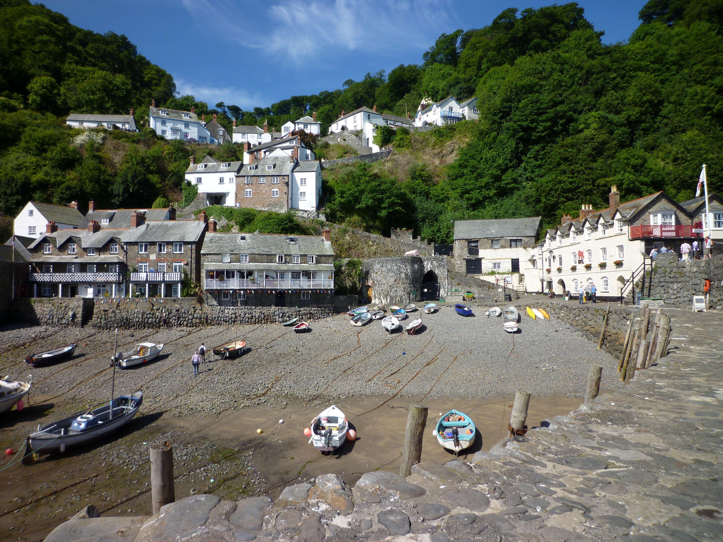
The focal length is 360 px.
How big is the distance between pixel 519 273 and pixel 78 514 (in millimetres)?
37483

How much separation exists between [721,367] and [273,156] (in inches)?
1797

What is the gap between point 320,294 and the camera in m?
31.3

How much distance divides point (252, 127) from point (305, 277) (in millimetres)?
50211

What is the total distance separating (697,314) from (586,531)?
1838cm

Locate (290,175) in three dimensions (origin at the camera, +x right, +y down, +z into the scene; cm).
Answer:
(-830, -1112, 4209)

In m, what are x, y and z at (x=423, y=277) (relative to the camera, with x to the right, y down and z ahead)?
(6.24, 0.70, 36.22)

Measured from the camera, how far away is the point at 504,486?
14.2 feet

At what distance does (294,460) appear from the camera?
12.4 metres

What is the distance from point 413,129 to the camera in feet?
194

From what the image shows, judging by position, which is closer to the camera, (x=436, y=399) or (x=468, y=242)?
(x=436, y=399)

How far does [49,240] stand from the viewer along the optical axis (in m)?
32.2

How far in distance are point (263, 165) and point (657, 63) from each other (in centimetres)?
5113

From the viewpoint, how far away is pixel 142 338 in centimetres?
2652

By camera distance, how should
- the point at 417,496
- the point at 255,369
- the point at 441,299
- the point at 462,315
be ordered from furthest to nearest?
the point at 441,299 > the point at 462,315 > the point at 255,369 > the point at 417,496

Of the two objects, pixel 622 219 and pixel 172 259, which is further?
pixel 172 259

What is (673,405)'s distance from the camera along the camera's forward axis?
6.39m

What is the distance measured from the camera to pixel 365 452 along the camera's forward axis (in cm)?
1277

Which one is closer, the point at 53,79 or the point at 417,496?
the point at 417,496

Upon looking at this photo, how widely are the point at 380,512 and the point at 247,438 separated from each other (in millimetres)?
11807

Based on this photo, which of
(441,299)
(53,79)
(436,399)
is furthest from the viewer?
(53,79)

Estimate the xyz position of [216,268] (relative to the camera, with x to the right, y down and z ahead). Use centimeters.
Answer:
(-1183, -21, 2941)

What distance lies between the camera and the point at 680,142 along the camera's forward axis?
37156 mm
